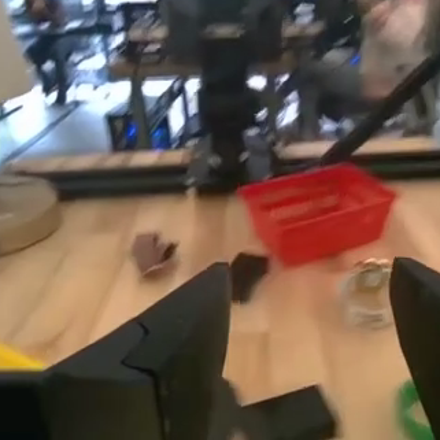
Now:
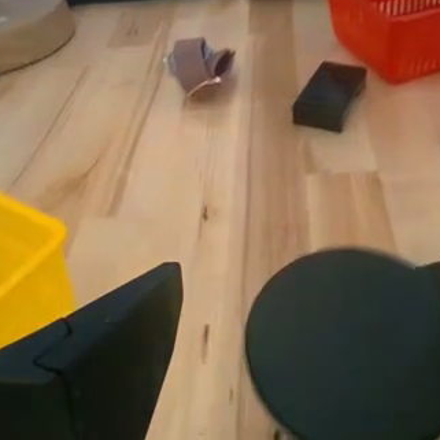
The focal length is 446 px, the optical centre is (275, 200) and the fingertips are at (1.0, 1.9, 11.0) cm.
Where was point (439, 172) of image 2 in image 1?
[309, 330]
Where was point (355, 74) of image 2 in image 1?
[260, 262]
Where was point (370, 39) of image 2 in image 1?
[272, 237]
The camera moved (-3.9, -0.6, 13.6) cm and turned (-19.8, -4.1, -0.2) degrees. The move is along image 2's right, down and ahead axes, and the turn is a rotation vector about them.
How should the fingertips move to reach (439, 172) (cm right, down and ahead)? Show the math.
Match in image 1: (309, 330)
Lens distortion: small
Without the rotation = (309, 330) rotated by (19.8, 4.1, 0.2) degrees = (340, 173)
Disparity in x = 340 − 439 = -99 px
Pixels from centre = 340 − 275 = 65 px
Depth = (focal length × move right − pixels from centre × move ahead) / disparity = (446 × (-3.9) − 65 × 13.6) / (-99) = (-1739.4 − 884) / (-99) = -2623.4 / (-99) = 26.5 cm
Right of the camera = (x − centre x) × depth / focal length = (439 − 275) × 26.5 / 446 = 9.7 cm
Down from the camera = (y − centre y) × depth / focal length = (172 − 200) × 26.5 / 446 = -1.7 cm
Offset = (right, down, depth) − fingertips = (9.7, -1.7, 26.5) − (1.0, 1.9, 11.0) = (8.7, -3.6, 15.5) cm
Between the fingers? no
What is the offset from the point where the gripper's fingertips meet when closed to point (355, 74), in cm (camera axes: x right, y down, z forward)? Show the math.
Match in image 1: (260, 262)
Lens distortion: small
Without the rotation = (260, 262) rotated by (19.8, 4.1, 0.2) degrees = (292, 106)
Disparity in x = 292 − 355 = -63 px
Pixels from centre = 292 − 275 = 17 px
Depth = (focal length × move right − pixels from centre × move ahead) / disparity = (446 × (-3.9) − 17 × 13.6) / (-63) = (-1739.4 − 231.2) / (-63) = -1970.6 / (-63) = 31.3 cm
Right of the camera = (x − centre x) × depth / focal length = (355 − 275) × 31.3 / 446 = 5.6 cm
Down from the camera = (y − centre y) × depth / focal length = (74 − 200) × 31.3 / 446 = -8.8 cm
Offset = (right, down, depth) − fingertips = (5.6, -8.8, 31.3) − (1.0, 1.9, 11.0) = (4.6, -10.7, 20.3) cm
Between the fingers? no
